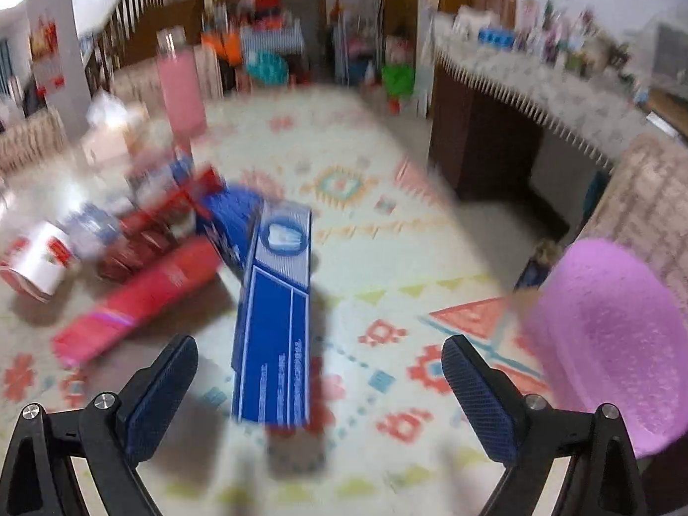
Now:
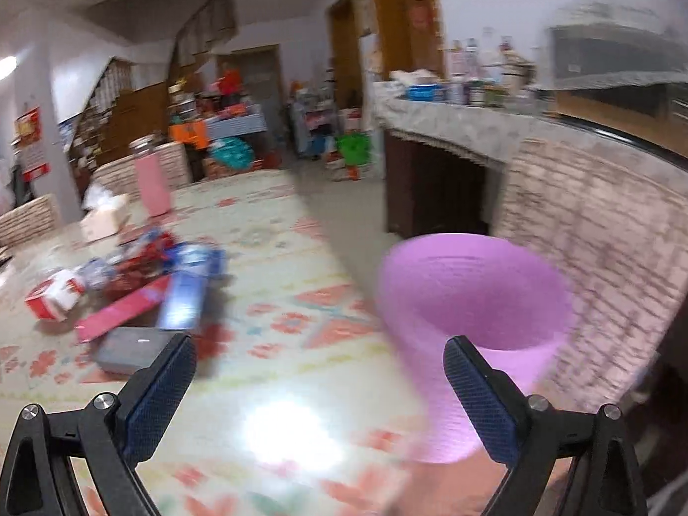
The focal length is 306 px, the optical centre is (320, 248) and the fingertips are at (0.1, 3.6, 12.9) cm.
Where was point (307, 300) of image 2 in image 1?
[450, 323]
